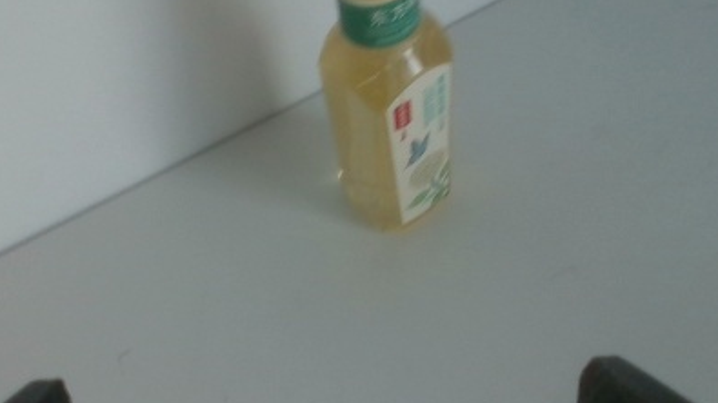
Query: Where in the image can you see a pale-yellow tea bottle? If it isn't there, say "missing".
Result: [393, 73]
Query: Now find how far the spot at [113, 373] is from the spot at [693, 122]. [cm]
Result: 39.1 cm.
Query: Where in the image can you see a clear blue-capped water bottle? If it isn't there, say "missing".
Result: missing
